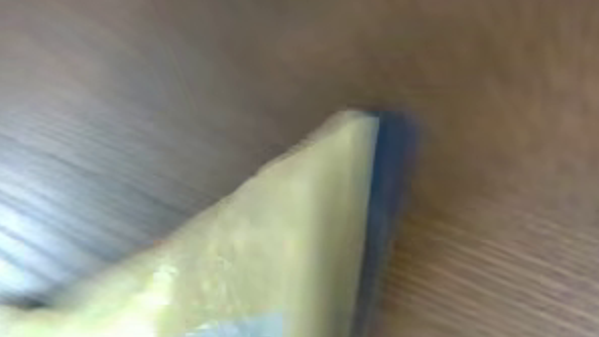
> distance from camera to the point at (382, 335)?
Roughly 18.9 cm.
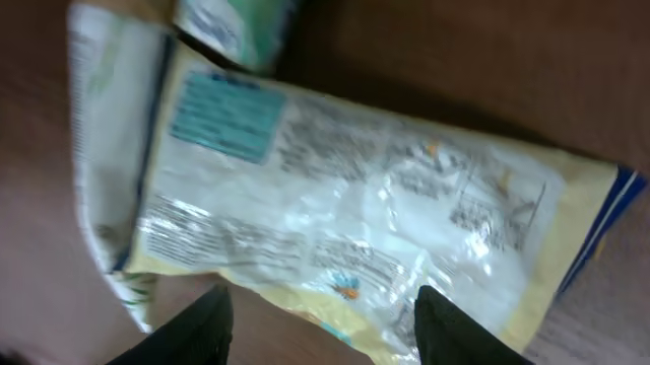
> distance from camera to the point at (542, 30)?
Roughly 13.7 cm.
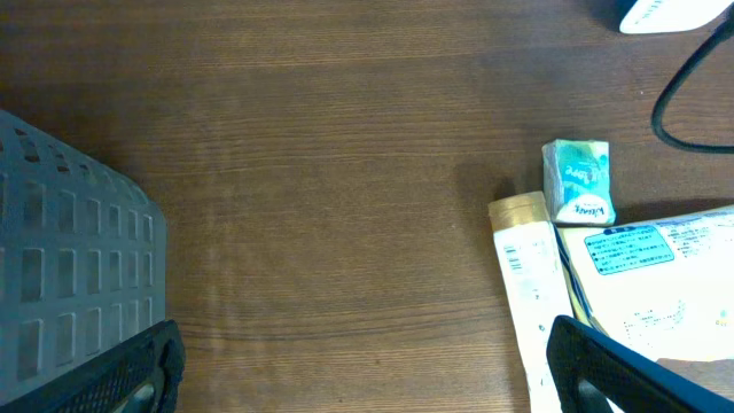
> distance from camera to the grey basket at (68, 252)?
Roughly 21.4 cm.
